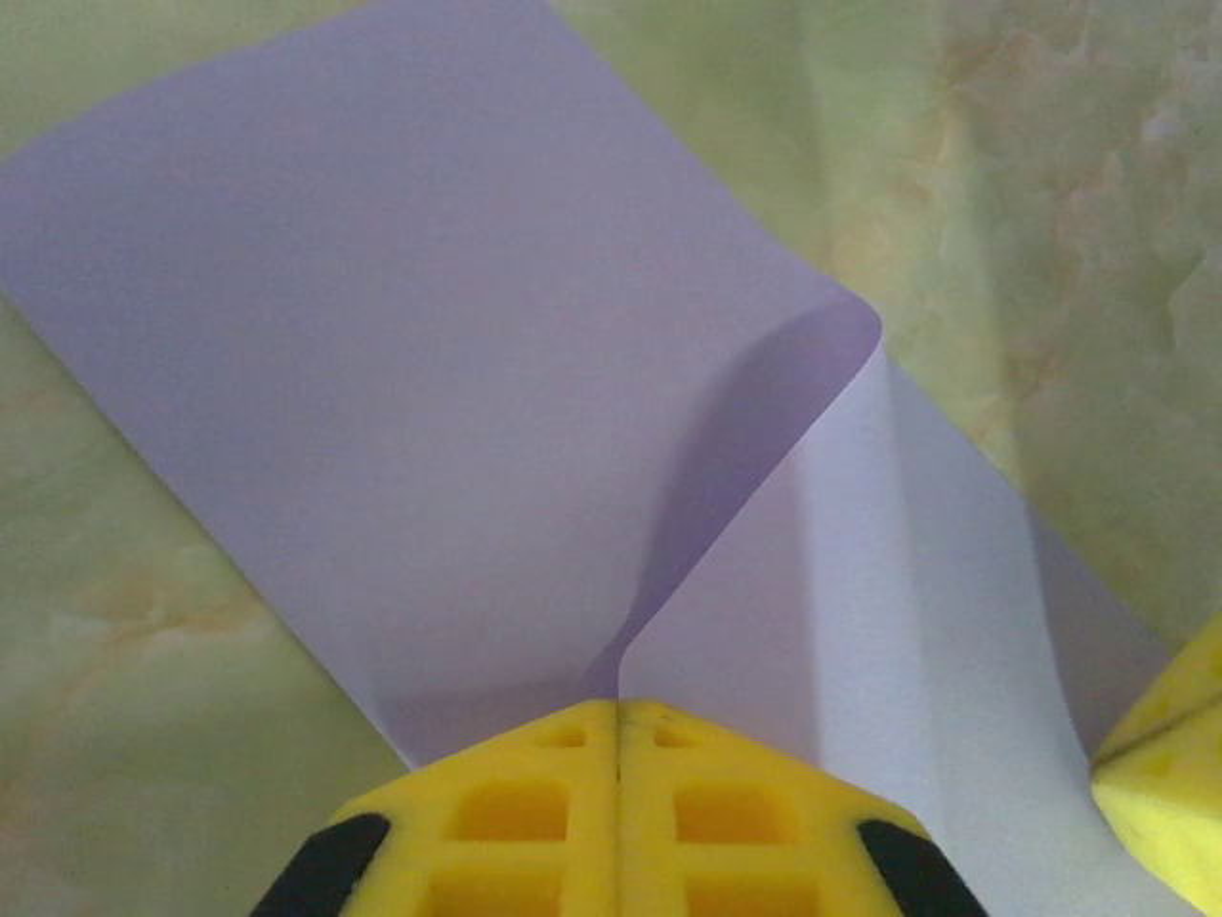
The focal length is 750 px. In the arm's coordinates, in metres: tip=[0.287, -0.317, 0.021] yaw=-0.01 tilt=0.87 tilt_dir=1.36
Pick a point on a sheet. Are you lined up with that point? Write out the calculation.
Sheet: pixel (421, 363)
Going straight down, the gripper lands at: (607, 694)
Error right in the image: about -0.028 m
Error up in the image: about 0.046 m
Image right, in the arm's axes = (cos(yaw), sin(yaw)) = (cos(-0.01), sin(-0.01)) = (1.000, -0.010)
Image up, in the arm's axes = (-sin(yaw), cos(yaw)) = (0.010, 1.000)
Move = error right * image right + error up * image up = -0.028 * (1.000, -0.010) + 0.046 * (0.010, 1.000) = (-0.028, 0.046) m
Goal = tip + move = (0.287, -0.317) + (-0.028, 0.046) = (0.259, -0.271) m
Distance to move = sqrt((-0.028)^2 + 0.046^2) = 0.054 m
Lined up (within 0.02 m)? 0.054 >= 0.02, so no
